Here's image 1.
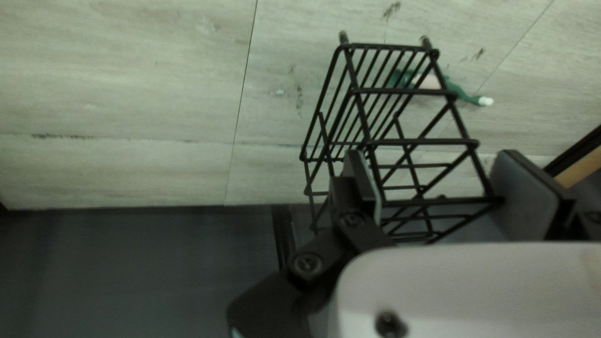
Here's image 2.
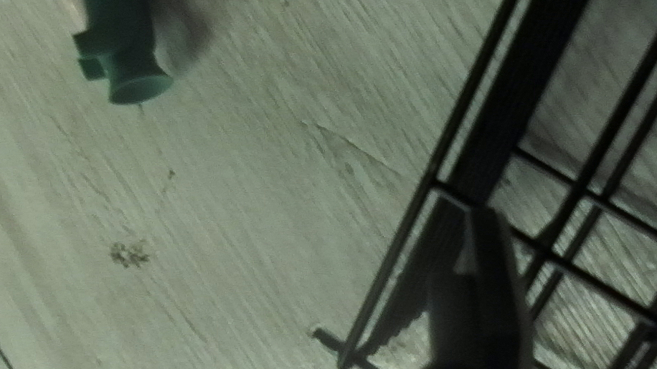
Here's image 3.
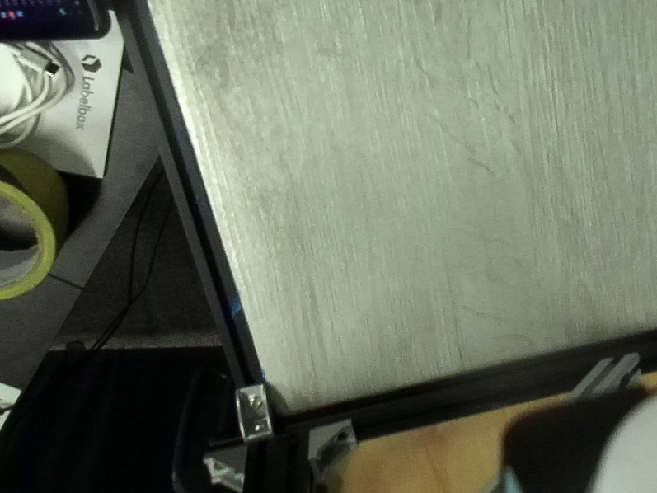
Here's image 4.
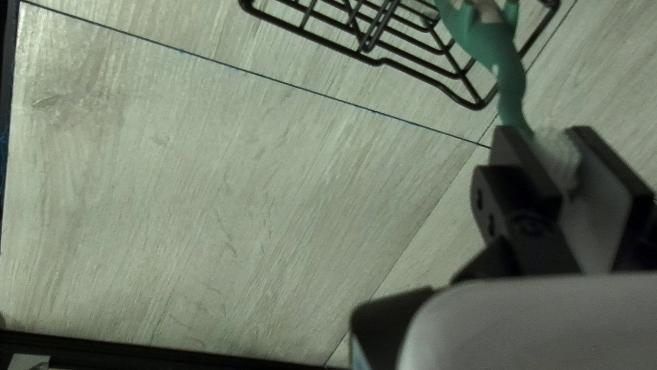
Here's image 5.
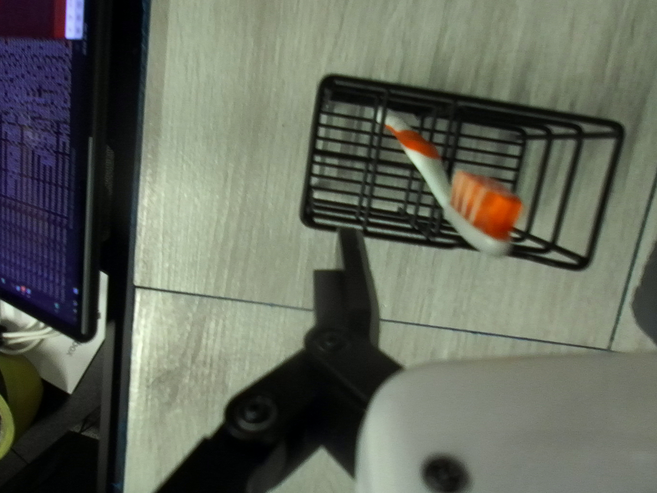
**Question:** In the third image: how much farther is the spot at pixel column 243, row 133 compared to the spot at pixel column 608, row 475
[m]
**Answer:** 0.455

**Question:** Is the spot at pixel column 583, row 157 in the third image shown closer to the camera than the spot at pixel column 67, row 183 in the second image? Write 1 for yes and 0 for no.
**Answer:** 0

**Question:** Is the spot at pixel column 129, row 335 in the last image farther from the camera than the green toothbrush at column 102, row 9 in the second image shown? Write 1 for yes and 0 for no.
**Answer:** 1

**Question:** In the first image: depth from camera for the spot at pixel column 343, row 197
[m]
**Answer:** 0.132

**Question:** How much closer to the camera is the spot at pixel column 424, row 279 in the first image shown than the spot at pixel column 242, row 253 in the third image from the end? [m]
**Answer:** 0.494

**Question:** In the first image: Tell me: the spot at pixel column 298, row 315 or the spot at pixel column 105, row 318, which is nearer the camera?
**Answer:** spot at pixel column 298, row 315

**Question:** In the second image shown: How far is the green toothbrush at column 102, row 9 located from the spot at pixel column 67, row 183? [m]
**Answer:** 0.085

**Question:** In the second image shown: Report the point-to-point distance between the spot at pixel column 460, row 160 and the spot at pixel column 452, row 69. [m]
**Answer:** 0.027

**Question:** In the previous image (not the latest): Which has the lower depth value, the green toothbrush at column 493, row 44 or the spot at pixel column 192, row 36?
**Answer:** green toothbrush at column 493, row 44

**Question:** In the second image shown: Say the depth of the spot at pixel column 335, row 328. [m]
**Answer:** 0.263

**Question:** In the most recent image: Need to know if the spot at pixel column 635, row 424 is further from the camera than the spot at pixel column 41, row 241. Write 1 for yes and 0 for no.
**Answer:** 0

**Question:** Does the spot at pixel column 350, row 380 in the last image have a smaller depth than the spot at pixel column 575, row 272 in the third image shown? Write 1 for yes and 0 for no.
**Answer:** 1

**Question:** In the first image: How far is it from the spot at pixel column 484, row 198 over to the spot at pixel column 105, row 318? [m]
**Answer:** 0.538

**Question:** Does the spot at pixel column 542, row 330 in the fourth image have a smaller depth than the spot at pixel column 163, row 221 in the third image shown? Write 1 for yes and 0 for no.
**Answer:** 1

